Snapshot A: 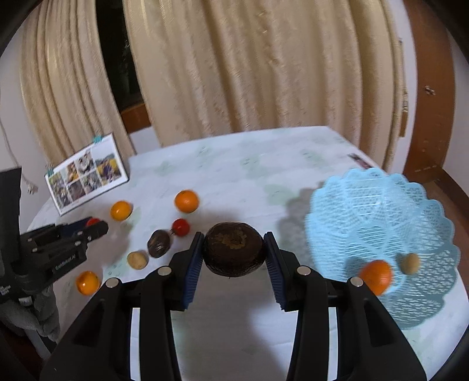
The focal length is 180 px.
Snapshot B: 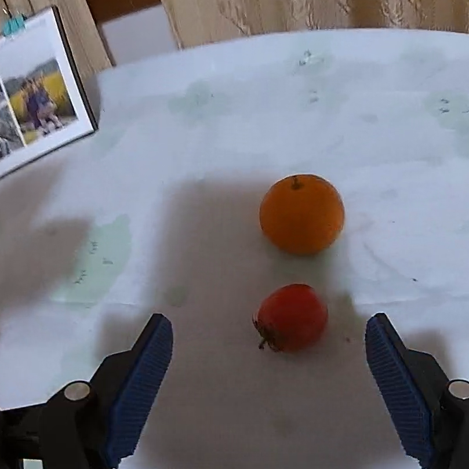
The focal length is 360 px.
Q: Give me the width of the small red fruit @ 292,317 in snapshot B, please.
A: 0.028 m
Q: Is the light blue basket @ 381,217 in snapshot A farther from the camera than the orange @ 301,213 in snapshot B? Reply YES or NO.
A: YES
